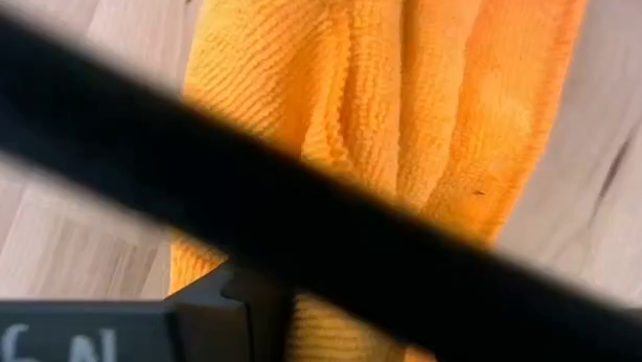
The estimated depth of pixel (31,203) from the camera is one hundred nine millimetres.
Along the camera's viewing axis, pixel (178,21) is one hundred twelve millimetres out.
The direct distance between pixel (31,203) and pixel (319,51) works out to one hundred four millimetres.
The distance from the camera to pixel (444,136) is one hundred twelve millimetres.
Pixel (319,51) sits ninety-nine millimetres from the camera.
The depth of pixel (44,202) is one hundred nine millimetres.
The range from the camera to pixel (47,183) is one hundred nine millimetres.
